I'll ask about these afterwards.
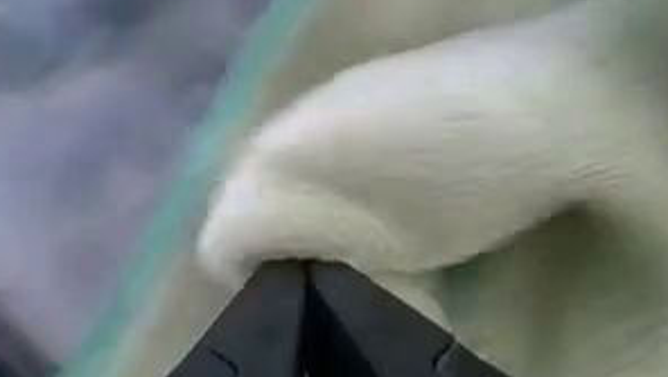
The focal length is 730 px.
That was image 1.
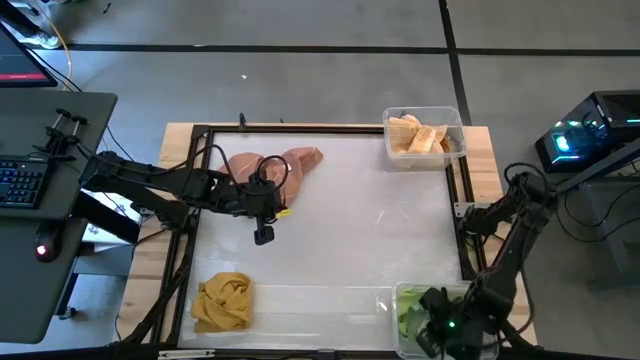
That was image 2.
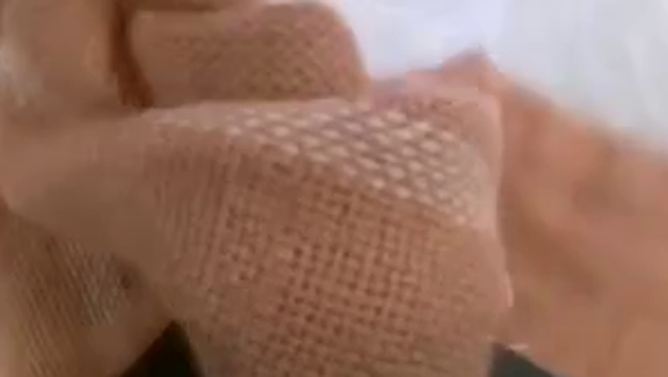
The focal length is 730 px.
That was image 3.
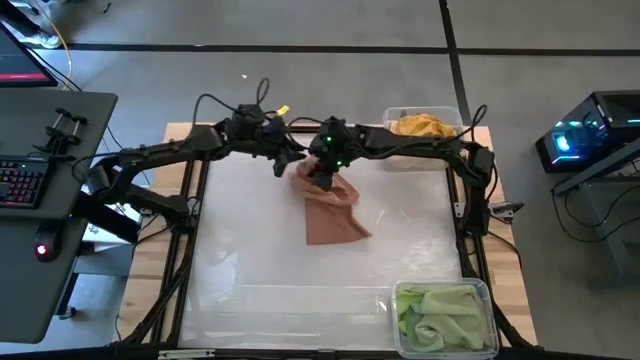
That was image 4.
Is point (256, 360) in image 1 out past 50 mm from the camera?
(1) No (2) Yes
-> 2
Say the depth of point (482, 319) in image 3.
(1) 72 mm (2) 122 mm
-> 1
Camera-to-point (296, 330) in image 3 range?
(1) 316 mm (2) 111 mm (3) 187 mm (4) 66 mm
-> 4
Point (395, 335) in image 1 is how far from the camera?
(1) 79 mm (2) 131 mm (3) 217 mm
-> 1
